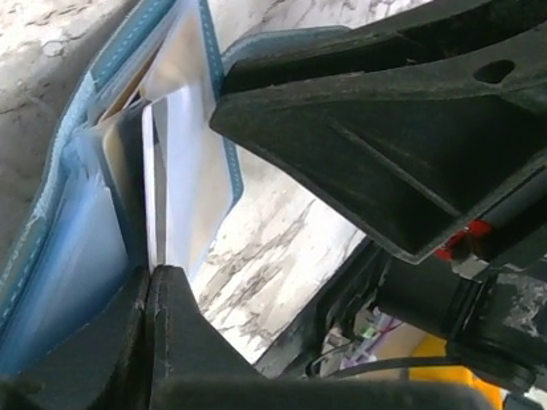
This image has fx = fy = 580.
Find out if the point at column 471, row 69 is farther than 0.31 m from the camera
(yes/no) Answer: no
